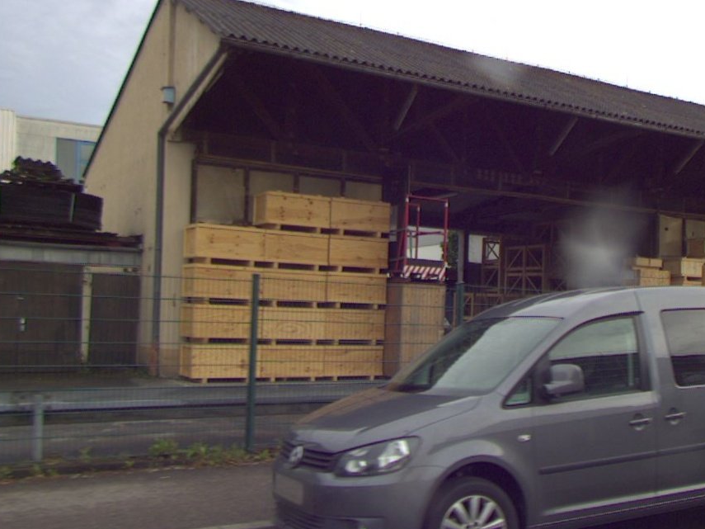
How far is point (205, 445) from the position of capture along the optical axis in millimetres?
7892

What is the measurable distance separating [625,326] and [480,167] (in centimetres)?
1407

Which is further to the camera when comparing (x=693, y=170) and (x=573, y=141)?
(x=693, y=170)

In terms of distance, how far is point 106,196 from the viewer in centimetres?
2135

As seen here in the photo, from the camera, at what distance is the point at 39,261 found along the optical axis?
56.0 feet

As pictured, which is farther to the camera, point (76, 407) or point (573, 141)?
point (573, 141)

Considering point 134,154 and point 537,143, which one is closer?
point 134,154

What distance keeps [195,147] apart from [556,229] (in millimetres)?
19599

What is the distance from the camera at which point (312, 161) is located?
57.3 feet

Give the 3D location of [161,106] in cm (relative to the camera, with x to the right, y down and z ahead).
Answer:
(-364, -292, 1624)

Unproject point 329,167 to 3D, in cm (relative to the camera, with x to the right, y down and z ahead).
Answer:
(-46, -197, 1754)

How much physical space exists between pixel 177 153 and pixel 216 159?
2.45ft

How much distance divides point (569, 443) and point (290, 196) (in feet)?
38.6

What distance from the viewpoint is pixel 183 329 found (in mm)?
16103

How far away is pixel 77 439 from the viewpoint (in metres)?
8.26

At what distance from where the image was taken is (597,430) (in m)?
5.20

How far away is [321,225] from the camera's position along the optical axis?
1725cm

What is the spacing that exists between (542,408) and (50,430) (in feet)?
19.5

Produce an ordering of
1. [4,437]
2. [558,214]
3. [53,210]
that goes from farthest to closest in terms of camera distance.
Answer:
[558,214]
[53,210]
[4,437]

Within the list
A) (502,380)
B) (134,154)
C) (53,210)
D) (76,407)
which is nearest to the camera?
(502,380)

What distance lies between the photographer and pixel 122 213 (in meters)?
19.3

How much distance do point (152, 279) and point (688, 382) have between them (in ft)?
40.1

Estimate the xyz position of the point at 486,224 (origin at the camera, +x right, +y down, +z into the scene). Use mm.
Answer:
(5013, -1434, 29996)
